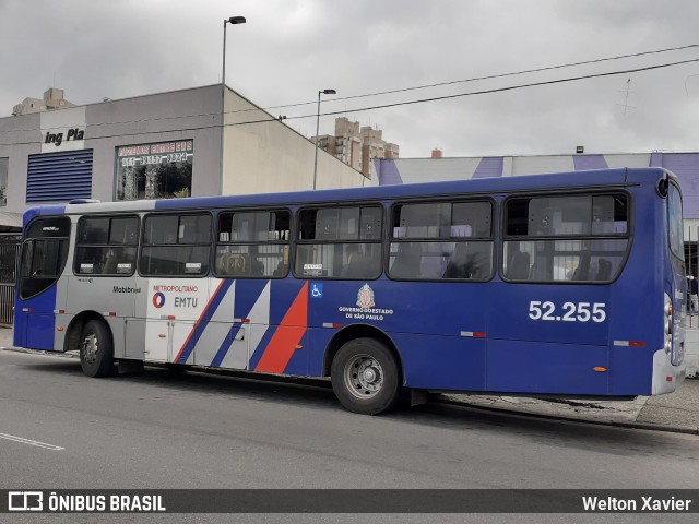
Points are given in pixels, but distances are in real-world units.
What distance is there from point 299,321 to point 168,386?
10.2ft

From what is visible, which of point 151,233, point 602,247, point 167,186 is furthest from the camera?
point 167,186

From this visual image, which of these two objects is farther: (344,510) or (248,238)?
(248,238)

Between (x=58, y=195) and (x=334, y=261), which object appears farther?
(x=58, y=195)

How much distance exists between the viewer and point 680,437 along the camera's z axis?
818cm

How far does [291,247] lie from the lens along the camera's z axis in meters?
9.38

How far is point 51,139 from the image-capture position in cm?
2777

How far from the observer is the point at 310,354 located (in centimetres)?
909

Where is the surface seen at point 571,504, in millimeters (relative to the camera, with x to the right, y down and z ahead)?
(1819, 1989, 5070)

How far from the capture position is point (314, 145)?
117 ft

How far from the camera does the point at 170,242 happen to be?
10.7 metres

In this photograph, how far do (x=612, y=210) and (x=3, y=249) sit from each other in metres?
20.0

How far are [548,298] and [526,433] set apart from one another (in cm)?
183

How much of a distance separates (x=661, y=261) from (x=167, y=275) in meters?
7.56

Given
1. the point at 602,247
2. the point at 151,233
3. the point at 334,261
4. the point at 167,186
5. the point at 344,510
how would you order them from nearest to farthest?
1. the point at 344,510
2. the point at 602,247
3. the point at 334,261
4. the point at 151,233
5. the point at 167,186

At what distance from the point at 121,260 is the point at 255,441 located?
571 cm

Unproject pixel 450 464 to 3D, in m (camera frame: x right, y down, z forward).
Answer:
(1.01, 2.02, 6.18)

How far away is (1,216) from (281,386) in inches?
683

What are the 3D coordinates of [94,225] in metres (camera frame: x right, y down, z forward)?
(-4.78, -0.69, 11.61)

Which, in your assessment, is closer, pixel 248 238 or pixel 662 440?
pixel 662 440

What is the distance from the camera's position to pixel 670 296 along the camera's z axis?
726 cm

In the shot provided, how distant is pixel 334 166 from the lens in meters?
42.6

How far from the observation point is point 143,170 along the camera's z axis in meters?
25.4
